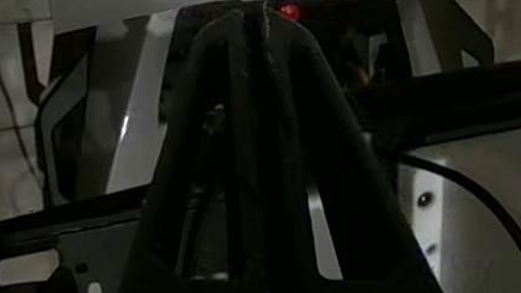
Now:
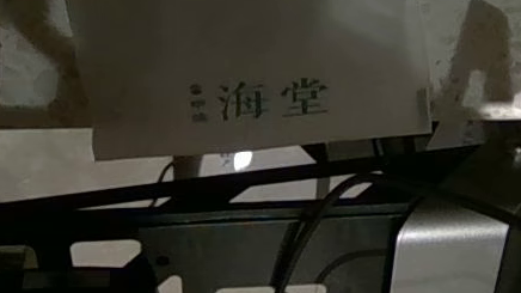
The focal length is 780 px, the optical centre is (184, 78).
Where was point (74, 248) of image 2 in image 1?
[0, 266]
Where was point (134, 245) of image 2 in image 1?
[53, 256]
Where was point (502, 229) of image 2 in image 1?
hidden
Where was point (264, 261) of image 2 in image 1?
hidden
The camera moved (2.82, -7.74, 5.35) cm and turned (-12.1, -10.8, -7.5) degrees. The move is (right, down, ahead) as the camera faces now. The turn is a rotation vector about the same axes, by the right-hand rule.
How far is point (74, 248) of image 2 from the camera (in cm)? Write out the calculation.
Same point in image 1: (0, 266)
Lens distortion: small
Without the rotation = (0, 266) rotated by (12.1, 10.8, 7.5) degrees = (142, 80)
Disparity in y = 80 - 248 = -168 px
Pixels from centre = 80 - 78 = 2 px
Depth = (focal length * move down - pixels from centre * move ahead) / disparity = (780 * (-7.74) - 2 * 5.35) / (-168) = (-6037.2 - 10.7) / (-168) = -6047.9 / (-168) = 36.0 cm
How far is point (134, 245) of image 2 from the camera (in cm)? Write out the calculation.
Same point in image 1: (53, 256)
Lens distortion: small
Without the rotation = (53, 256) rotated by (12.1, 10.8, 7.5) degrees = (192, 79)
Disparity in y = 79 - 245 = -166 px
Pixels from centre = 79 - 78 = 1 px
Depth = (focal length * move down - pixels from centre * move ahead) / disparity = (780 * (-7.74) - 1 * 5.35) / (-166) = (-6037.2 - 5.35) / (-166) = -6042.55 / (-166) = 36.4 cm
